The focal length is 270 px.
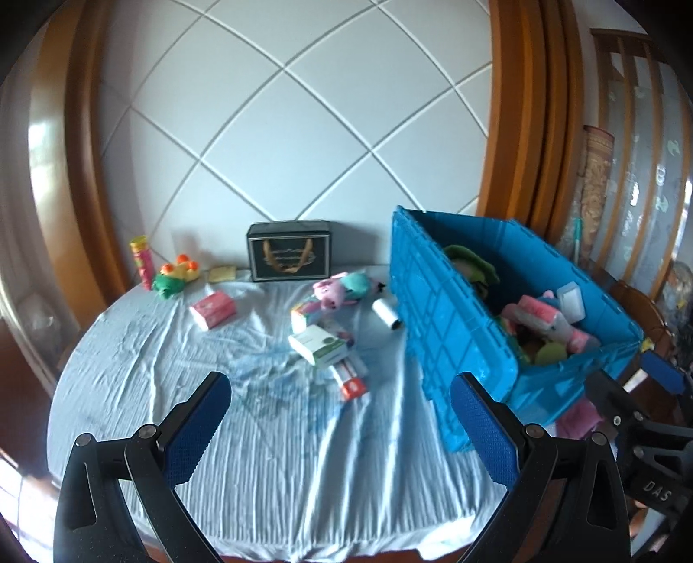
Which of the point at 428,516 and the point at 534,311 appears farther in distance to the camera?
the point at 534,311

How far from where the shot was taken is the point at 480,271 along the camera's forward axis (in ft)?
1.969

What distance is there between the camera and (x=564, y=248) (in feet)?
2.959

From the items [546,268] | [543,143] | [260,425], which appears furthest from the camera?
[543,143]

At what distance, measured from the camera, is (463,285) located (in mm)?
348

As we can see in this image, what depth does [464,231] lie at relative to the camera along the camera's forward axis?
2.314 feet

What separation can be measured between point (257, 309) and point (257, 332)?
100mm

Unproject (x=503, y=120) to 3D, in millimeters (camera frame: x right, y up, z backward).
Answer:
(558, 604, -645)

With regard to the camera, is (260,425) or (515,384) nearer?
(515,384)

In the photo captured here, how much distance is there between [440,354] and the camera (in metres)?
0.388

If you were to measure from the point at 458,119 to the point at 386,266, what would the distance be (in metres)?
0.641

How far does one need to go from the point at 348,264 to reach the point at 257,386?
0.621 meters

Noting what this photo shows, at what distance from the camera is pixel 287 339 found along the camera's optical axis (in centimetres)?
66.6

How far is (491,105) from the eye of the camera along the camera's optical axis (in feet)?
2.148

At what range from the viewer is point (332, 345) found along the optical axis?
56.9 centimetres

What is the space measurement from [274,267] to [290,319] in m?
0.215

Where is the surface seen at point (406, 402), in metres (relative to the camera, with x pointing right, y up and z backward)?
(0.135, -0.222, -0.516)

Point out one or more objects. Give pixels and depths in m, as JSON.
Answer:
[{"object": "blue plastic crate", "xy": [438, 320], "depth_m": 0.400}, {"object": "white roll", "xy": [386, 313], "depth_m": 0.716}, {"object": "pink plush pig", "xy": [334, 292], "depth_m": 0.737}, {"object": "red-white box", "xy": [351, 381], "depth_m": 0.539}, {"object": "green-orange plush", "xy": [171, 282], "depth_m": 0.766}, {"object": "pink-yellow tube", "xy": [142, 260], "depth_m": 0.751}]
